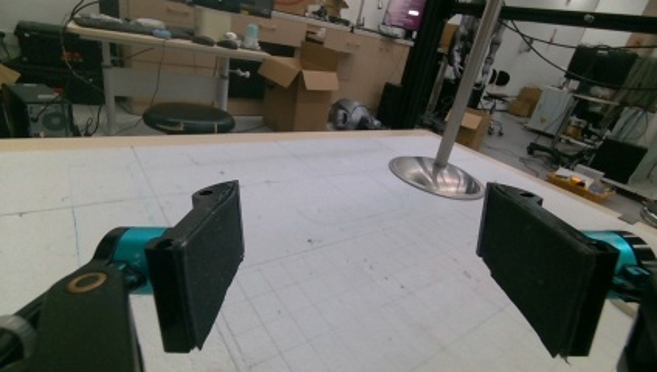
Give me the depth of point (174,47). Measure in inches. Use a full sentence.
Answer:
In camera coordinates, point (174,47) has a depth of 54.8 in.
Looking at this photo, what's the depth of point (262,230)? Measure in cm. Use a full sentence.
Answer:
Point (262,230) appears at a camera distance of 30.5 cm.
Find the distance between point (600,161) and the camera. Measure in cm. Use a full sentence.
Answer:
Looking through the camera, point (600,161) is about 298.4 cm away.
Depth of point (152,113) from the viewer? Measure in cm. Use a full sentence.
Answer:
Point (152,113) lies at roughly 114.4 cm from the camera.
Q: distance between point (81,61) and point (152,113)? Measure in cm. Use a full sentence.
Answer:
The actual distance between point (81,61) and point (152,113) is close to 146.8 cm.
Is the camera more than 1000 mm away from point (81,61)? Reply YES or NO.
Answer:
YES
